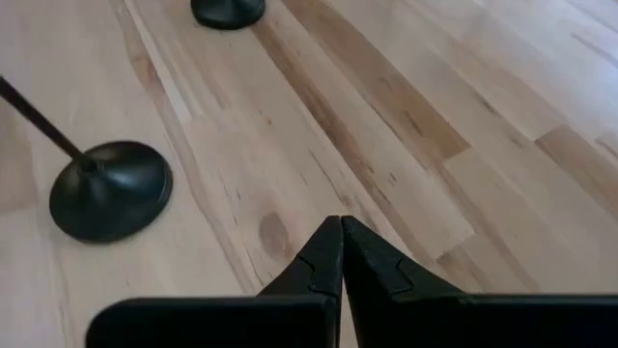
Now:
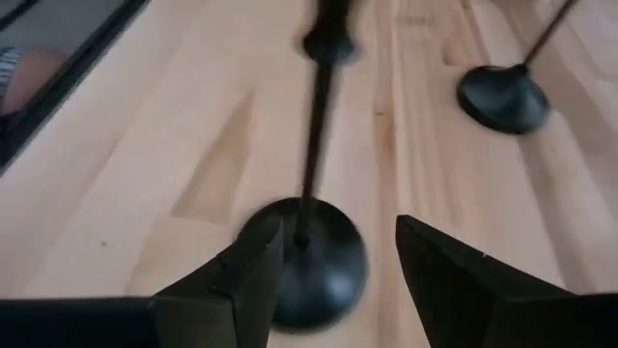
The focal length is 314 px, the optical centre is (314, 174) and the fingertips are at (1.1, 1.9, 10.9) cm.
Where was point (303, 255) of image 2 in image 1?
[95, 177]
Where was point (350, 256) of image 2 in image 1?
[147, 167]
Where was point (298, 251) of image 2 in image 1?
[90, 175]
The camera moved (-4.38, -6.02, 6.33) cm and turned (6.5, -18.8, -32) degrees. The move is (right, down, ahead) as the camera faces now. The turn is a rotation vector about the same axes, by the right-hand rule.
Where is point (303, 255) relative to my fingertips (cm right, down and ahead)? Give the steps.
Match in image 1: (95, 177)
Lens distortion: small
Without the rotation = (95, 177) rotated by (-6.5, 18.8, 32) degrees = (237, 135)
Parallax in y = 135 - 255 = -120 px
Pixels from centre = 135 - 174 = -39 px
Depth = (focal length * move down - pixels from centre * move ahead) / parallax = (314 * (-6.02) - (-39) * 6.33) / (-120) = (-1890.28 - (-246.87)) / (-120) = -1643.41 / (-120) = 13.7 cm
Right of the camera = (x - centre x) * depth / focal length = (303 - 314) * 13.7 / 314 = -0.5 cm
Down from the camera = (y - centre y) * depth / focal length = (255 - 174) * 13.7 / 314 = 3.5 cm
From the fingertips = (right, down, depth) - fingertips = (-0.5, 3.5, 13.7) - (1.1, 1.9, 10.9) = (-1.6, 1.6, 2.8) cm
If I closed now, would that point be between the fingertips? no
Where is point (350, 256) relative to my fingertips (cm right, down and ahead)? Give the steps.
Match in image 1: (147, 167)
Lens distortion: small
Without the rotation = (147, 167) rotated by (-6.5, 18.8, 32) degrees = (275, 148)
Parallax in y = 148 - 256 = -108 px
Pixels from centre = 148 - 174 = -26 px
Depth = (focal length * move down - pixels from centre * move ahead) / parallax = (314 * (-6.02) - (-26) * 6.33) / (-108) = (-1890.28 - (-164.58)) / (-108) = -1725.7 / (-108) = 16.0 cm
Right of the camera = (x - centre x) * depth / focal length = (350 - 314) * 16.0 / 314 = 1.8 cm
Down from the camera = (y - centre y) * depth / focal length = (256 - 174) * 16.0 / 314 = 4.2 cm
From the fingertips = (right, down, depth) - fingertips = (1.8, 4.2, 16.0) - (1.1, 1.9, 10.9) = (0.7, 2.3, 5.1) cm
If I closed now, would that point be between the fingertips? no
